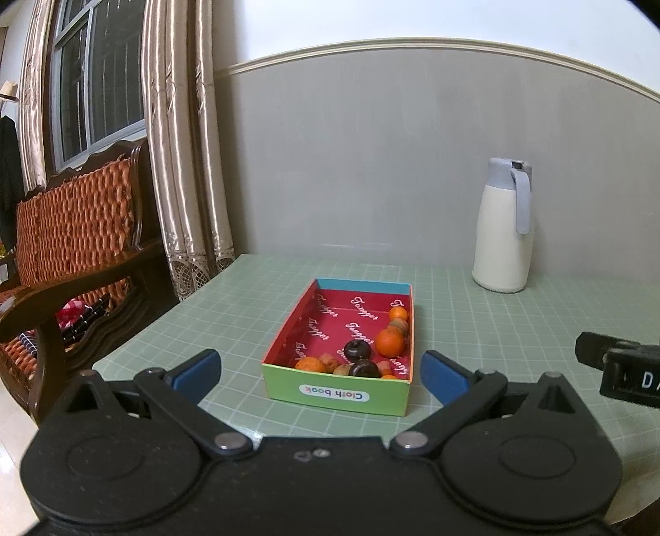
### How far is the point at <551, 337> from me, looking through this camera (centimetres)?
approximately 40 cm

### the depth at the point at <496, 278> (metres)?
approximately 0.54 m

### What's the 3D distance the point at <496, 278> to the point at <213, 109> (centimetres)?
approximately 77 cm

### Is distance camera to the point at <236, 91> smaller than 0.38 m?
no

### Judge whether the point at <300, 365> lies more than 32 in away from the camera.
no

